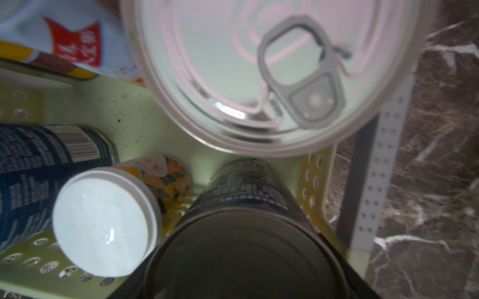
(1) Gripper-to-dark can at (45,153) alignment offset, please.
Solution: left: 13.4 cm, up: 3.4 cm
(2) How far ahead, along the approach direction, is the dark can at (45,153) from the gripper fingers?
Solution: ~3.9 cm
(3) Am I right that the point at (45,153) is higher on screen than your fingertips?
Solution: yes
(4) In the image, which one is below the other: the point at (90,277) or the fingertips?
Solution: the point at (90,277)
